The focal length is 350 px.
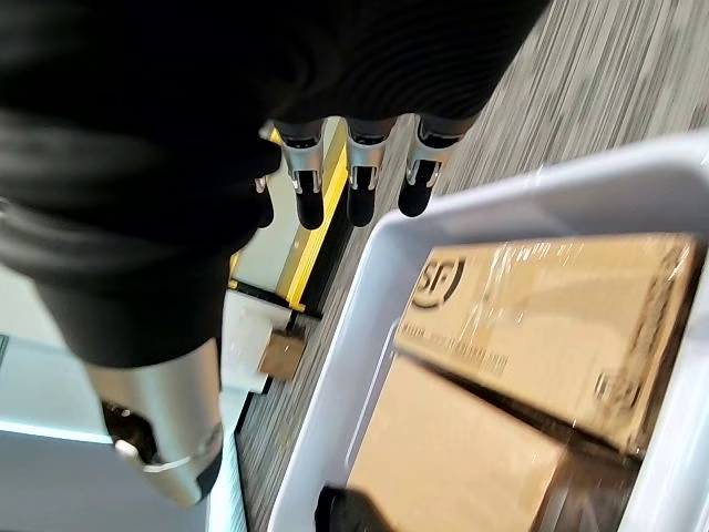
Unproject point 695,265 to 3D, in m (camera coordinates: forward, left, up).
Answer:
(0.188, -0.194, 0.009)

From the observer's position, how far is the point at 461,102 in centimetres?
8.4

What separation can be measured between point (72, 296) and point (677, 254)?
273mm

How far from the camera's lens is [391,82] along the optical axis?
7.4 centimetres

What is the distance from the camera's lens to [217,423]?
80 mm

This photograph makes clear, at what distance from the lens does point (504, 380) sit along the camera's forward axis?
0.275 m

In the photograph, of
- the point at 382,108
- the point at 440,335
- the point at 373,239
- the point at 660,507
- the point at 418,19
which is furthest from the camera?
the point at 373,239

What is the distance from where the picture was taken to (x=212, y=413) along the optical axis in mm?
77

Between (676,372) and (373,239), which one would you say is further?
(373,239)

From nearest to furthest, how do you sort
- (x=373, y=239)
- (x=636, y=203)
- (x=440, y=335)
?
(x=636, y=203) → (x=440, y=335) → (x=373, y=239)

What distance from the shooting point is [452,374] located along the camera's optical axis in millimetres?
362

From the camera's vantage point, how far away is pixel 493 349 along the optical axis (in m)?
0.292

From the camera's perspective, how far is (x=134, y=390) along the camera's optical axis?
0.064m

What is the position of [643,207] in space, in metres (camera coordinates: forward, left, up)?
(0.232, -0.203, 0.050)

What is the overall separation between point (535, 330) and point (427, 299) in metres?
0.143

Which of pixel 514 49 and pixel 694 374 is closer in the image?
pixel 514 49

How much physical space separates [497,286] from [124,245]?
1.001 feet

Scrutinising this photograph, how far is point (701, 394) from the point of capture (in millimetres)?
165

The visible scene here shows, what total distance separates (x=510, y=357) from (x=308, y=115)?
0.847ft

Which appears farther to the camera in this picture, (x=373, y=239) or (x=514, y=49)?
(x=373, y=239)

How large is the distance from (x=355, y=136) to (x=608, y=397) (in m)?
0.209

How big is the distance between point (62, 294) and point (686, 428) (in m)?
0.248

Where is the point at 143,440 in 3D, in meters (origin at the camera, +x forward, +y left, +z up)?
(0.071, 0.039, -0.032)
